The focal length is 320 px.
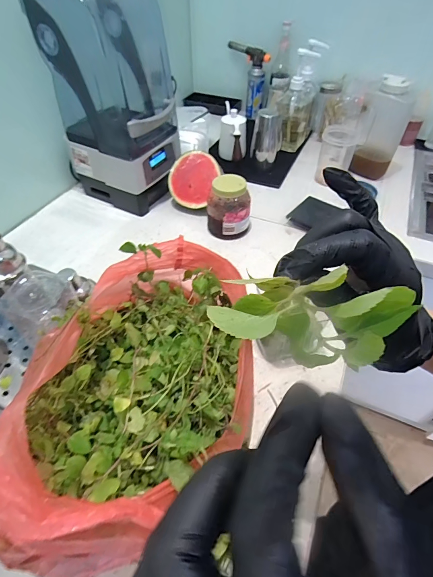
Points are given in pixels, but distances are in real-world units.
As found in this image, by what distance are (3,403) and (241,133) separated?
88.9 cm

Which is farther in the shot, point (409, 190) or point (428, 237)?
point (409, 190)

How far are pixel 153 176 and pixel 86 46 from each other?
1.055ft

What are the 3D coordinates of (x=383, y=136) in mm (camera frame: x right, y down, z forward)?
(587, -535, 1126)

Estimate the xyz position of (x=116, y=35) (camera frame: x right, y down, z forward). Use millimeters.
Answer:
(-230, -581, 736)

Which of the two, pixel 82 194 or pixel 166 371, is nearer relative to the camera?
pixel 166 371

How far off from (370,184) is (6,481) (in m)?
1.06

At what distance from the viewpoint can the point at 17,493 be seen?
25.5 centimetres

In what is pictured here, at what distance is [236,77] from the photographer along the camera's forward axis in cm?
121.1

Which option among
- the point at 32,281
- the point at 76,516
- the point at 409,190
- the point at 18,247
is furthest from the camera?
the point at 409,190

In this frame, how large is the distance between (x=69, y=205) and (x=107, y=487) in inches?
30.33

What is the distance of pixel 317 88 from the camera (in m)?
1.09

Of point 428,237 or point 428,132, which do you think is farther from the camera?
point 428,132

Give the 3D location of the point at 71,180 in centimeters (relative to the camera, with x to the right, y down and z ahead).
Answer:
(-43.0, -32.0, 94.9)

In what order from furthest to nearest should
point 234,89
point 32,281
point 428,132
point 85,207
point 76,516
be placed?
point 234,89, point 428,132, point 85,207, point 32,281, point 76,516

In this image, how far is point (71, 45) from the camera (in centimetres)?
75.0

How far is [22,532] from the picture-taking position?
0.830 ft

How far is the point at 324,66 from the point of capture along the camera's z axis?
103.7cm

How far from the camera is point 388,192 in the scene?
961 millimetres

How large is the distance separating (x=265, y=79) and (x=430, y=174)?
67.9 cm

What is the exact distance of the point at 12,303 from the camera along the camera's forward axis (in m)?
0.57

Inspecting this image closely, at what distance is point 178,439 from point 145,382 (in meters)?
0.10

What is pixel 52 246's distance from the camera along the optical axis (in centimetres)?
77.9
